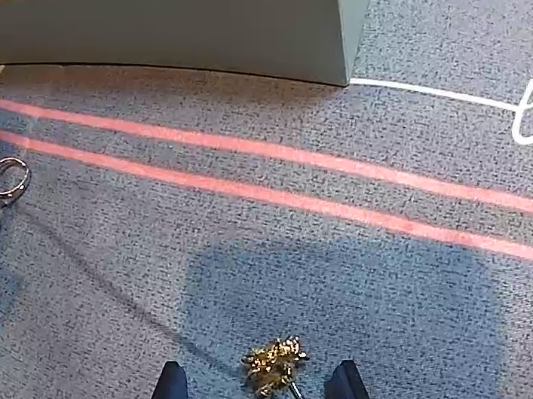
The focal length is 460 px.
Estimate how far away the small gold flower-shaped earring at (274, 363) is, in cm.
13.0
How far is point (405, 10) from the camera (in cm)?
14.3
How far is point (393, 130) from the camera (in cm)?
13.5
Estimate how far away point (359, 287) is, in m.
0.129
